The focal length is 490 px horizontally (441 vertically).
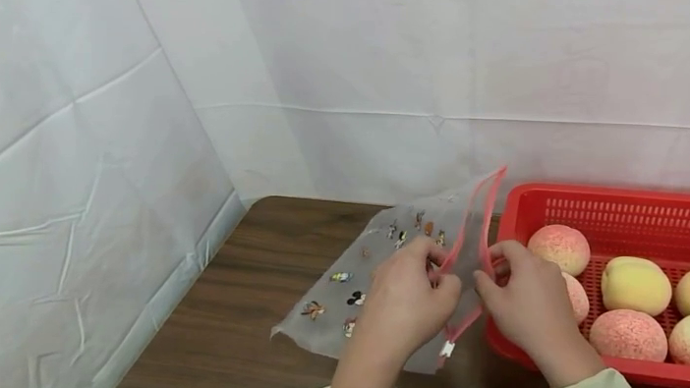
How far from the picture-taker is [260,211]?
817 millimetres

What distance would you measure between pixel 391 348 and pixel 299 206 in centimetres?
46.4

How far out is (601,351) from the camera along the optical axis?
458 mm

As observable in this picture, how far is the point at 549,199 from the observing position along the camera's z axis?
0.591 meters

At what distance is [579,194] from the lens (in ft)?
1.885

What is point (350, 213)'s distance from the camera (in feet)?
2.525

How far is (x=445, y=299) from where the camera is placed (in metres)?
0.395

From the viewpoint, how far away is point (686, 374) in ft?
1.255

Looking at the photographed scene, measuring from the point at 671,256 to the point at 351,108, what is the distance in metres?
0.474

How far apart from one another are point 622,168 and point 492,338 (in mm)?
337

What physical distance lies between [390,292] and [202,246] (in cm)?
41.9

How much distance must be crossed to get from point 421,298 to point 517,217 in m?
0.242

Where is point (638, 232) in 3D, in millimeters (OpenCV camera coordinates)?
(371, 54, 565)

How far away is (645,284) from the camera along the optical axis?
486mm

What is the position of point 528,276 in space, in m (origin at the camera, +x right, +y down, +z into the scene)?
(0.155, 0.079, 0.398)

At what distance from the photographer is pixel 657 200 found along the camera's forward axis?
0.538 meters

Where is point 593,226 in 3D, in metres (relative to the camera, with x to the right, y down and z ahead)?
(0.313, 0.046, 0.578)

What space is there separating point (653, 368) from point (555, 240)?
0.198m
